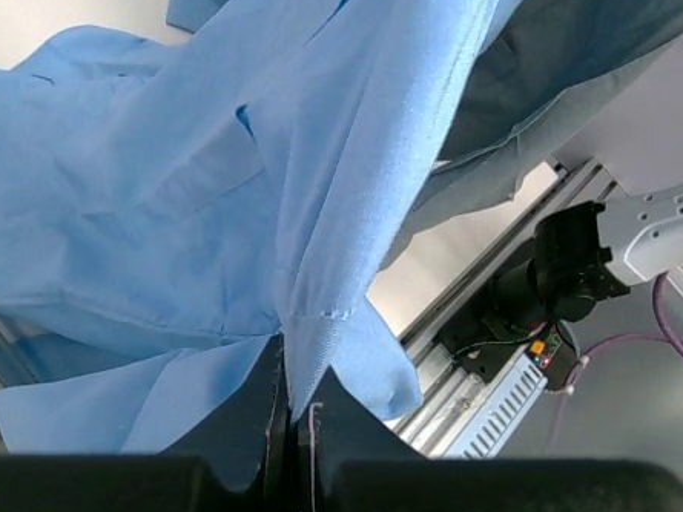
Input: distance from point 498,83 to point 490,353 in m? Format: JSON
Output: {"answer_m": 0.261}
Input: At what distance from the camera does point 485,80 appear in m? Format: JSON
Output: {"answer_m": 0.506}
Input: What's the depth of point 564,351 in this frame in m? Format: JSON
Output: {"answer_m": 0.658}
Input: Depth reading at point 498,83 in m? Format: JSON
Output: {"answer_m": 0.497}
